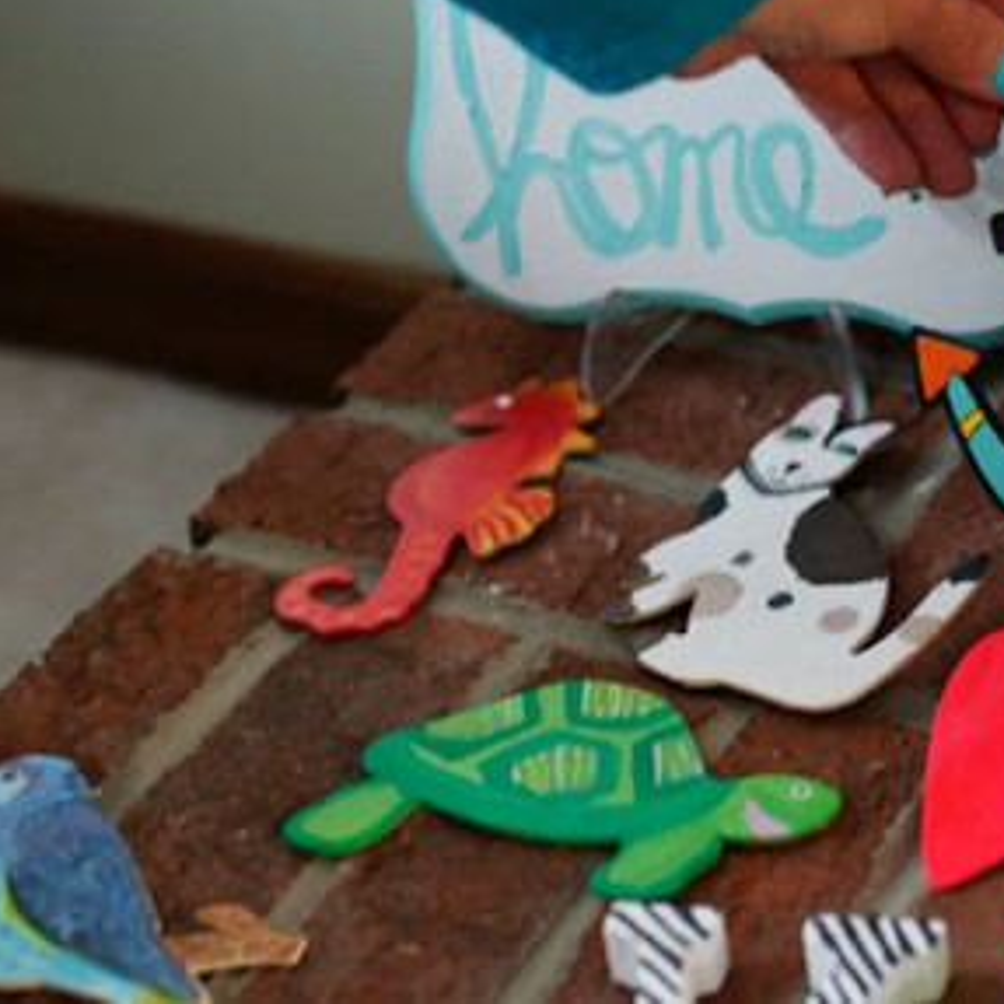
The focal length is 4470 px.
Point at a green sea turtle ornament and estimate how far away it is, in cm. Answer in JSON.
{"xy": [568, 785], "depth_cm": 112.3}
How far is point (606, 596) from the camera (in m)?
1.203
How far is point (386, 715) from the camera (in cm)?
116.2
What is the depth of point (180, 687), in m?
1.176
